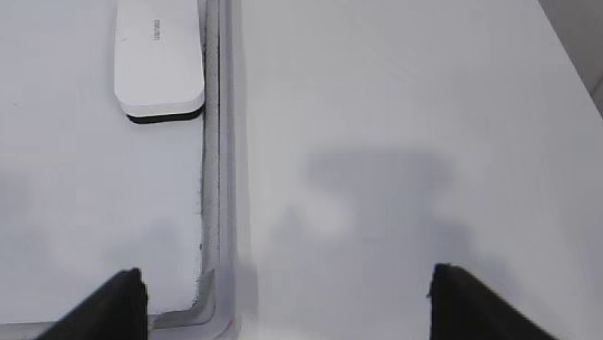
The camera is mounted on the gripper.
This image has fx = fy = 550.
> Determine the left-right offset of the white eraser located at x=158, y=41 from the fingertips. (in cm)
Left: 9.2 centimetres
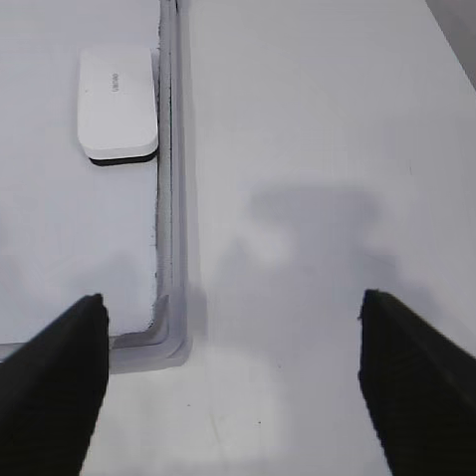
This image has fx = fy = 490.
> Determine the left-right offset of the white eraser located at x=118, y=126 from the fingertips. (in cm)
Left: 8.8 centimetres
